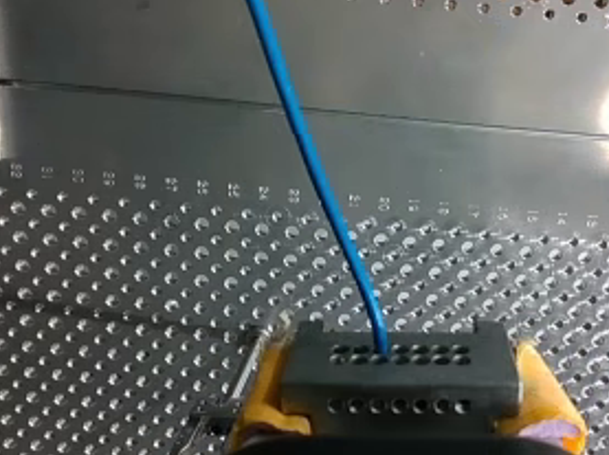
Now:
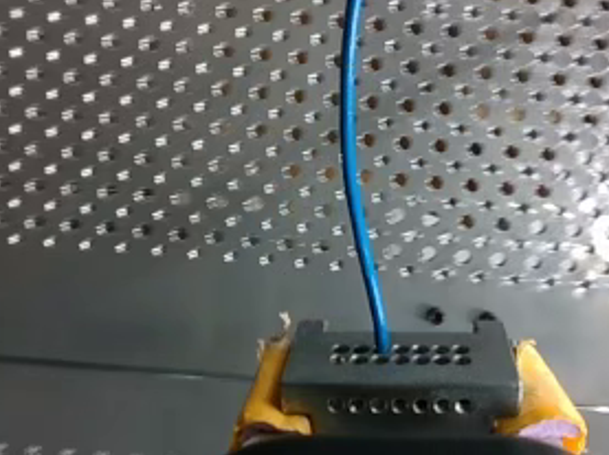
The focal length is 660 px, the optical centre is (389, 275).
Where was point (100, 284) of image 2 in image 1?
[361, 35]
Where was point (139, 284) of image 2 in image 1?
[397, 35]
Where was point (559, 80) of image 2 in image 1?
out of view
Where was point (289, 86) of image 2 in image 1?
out of view
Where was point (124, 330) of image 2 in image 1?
[380, 80]
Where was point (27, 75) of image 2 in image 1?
out of view
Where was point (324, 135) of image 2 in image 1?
out of view
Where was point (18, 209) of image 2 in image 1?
out of view
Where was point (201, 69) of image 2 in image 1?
out of view
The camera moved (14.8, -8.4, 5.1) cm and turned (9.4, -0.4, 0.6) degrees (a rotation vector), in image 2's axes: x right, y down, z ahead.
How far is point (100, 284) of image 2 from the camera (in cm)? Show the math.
Same point in image 1: (361, 35)
Lens distortion: small
Without the rotation = (361, 35) rotated by (-9.4, 0.4, -0.6) degrees = (365, 152)
Shift in x = 365 - 100 = 265 px
Pixels from centre = 365 - 389 = -24 px
Depth = (focal length · move right - pixels from centre · move ahead) / shift = (660 · 14.8 - (-24) · 5.1) / 265 = (9768 - (-122.4)) / 265 = 9890.4 / 265 = 37.3 cm
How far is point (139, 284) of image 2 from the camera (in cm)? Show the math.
Same point in image 1: (397, 35)
Lens distortion: small
Without the rotation = (397, 35) rotated by (-9.4, 0.4, -0.6) degrees = (399, 152)
Shift in x = 399 - 139 = 260 px
Pixels from centre = 399 - 389 = 10 px
Depth = (focal length · move right - pixels from centre · move ahead) / shift = (660 · 14.8 - 10 · 5.1) / 260 = (9768 - 51) / 260 = 9717 / 260 = 37.4 cm
